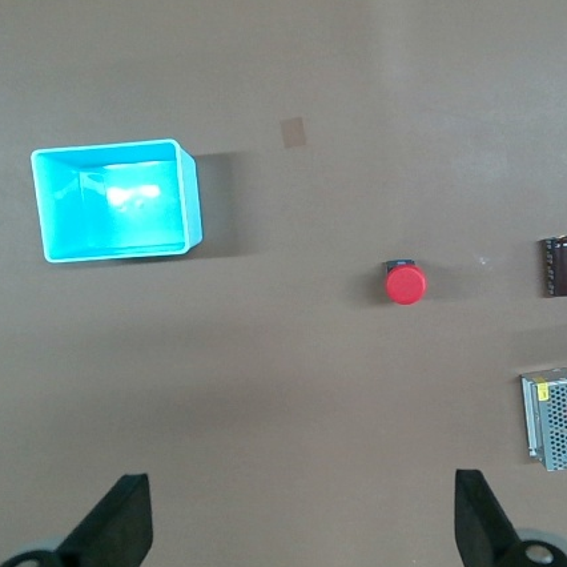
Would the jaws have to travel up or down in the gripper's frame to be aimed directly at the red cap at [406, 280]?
up
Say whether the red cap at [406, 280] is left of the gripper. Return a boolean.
false
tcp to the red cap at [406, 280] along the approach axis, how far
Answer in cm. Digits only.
33.3
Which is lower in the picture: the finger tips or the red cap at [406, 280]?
the finger tips
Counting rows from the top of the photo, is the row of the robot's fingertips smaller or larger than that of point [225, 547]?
smaller
